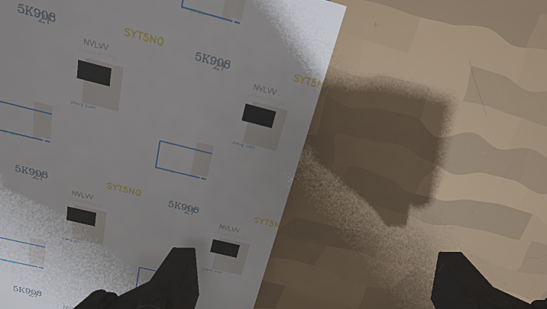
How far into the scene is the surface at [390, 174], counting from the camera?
154 mm
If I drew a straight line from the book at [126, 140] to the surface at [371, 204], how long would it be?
99 mm
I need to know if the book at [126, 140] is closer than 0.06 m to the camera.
No
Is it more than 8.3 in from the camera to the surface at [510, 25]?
No
